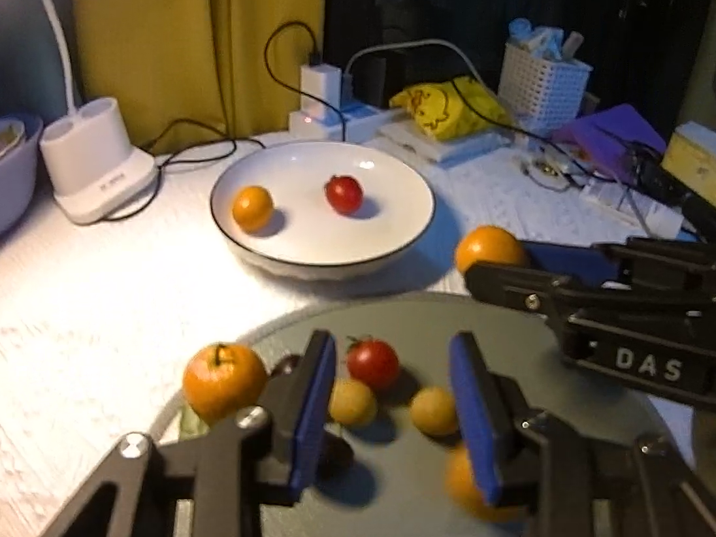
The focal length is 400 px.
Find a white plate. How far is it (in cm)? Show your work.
Position in the image: (307, 242)
Endpoints: (211, 210), (434, 210)
Apparent size = 434 - 211 = 223 px
Real size ≈ 17.0 cm
Distance = focal length · real size / apparent size = 400 · 17.0 / 223 = 30.5 cm
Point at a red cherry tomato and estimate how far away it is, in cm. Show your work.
Position in the image: (343, 192)
Endpoints: (331, 178), (358, 209)
Apparent size = √((358 - 331)² + (209 - 178)²) = 41 px
Real size ≈ 3.3 cm
Distance = focal length · real size / apparent size = 400 · 3.3 / 41 = 32.2 cm
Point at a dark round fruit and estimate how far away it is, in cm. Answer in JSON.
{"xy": [336, 451], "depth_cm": 16.3}
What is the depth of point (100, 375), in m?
0.18
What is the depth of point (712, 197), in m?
0.36
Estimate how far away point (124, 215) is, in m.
0.29
